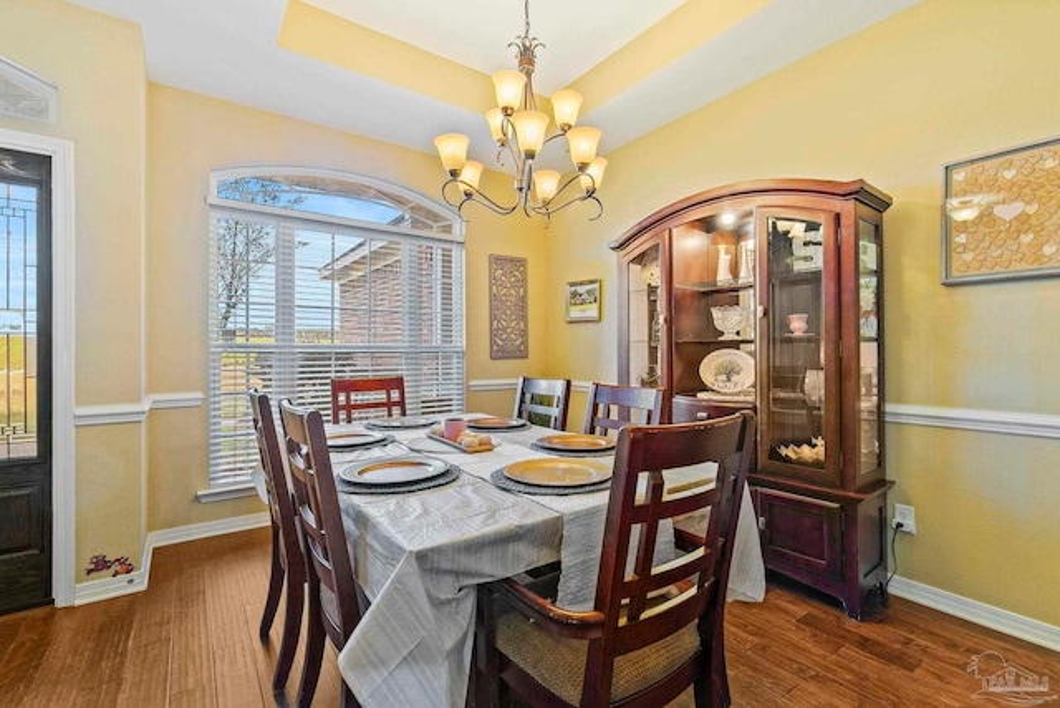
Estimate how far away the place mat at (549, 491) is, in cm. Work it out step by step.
Endpoints: (490, 478), (607, 488)
Real size ≈ 33.5 cm
Size in the image = sqrt((607 - 490)^2 + (488 - 478)^2) = 117 px
Focal length ≈ 490 px
Distance = focal length * real size / size in the image = 490 * 33.5 / 117 = 140.3 cm
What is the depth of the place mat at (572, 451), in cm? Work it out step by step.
Endpoints: (530, 448), (614, 451)
Real size ≈ 31.1 cm
Size in the image = sqrt((614 - 530)^2 + (451 - 448)^2) = 84 px
Distance = focal length * real size / size in the image = 490 * 31.1 / 84 = 181.4 cm
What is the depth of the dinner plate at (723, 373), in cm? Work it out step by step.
Endpoints: (698, 371), (756, 371)
Real size ≈ 32.9 cm
Size in the image = 756 - 698 = 58 px
Distance = focal length * real size / size in the image = 490 * 32.9 / 58 = 277.9 cm
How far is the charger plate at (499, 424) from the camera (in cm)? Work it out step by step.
Endpoints: (466, 424), (531, 424)
Real size ≈ 31.9 cm
Size in the image = 531 - 466 = 65 px
Distance = focal length * real size / size in the image = 490 * 31.9 / 65 = 240.5 cm
